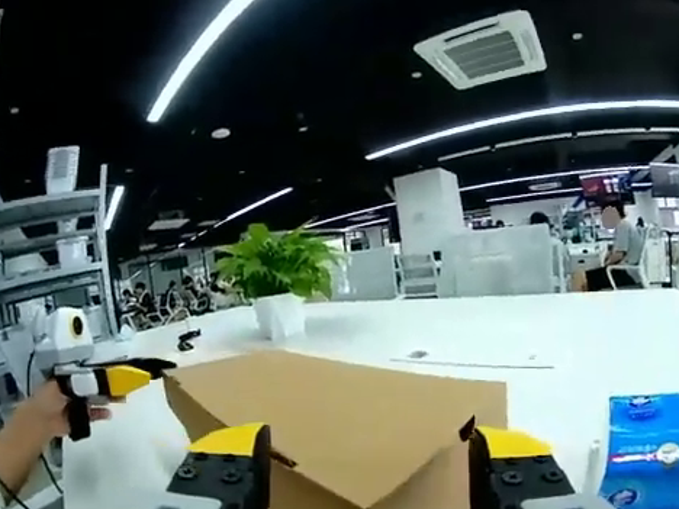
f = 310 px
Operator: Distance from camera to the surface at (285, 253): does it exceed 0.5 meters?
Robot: Yep.
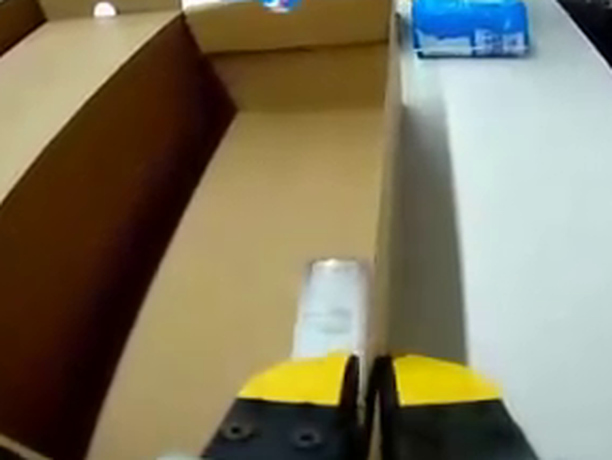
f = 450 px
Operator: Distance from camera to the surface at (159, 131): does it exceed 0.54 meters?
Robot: Nope.
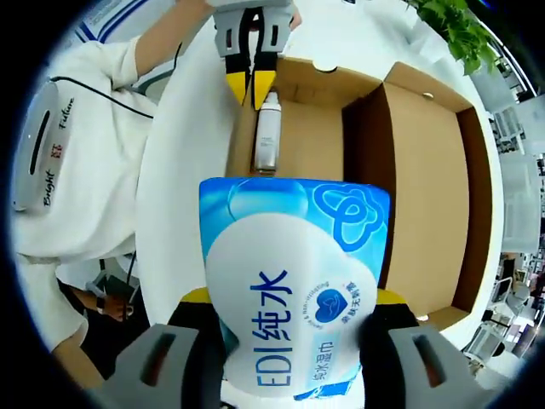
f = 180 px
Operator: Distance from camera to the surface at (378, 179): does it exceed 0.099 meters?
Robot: Yep.
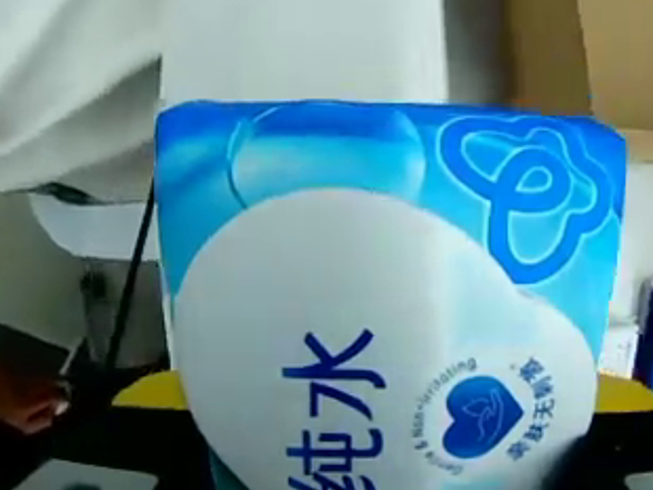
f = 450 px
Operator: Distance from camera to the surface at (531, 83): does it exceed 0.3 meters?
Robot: Nope.
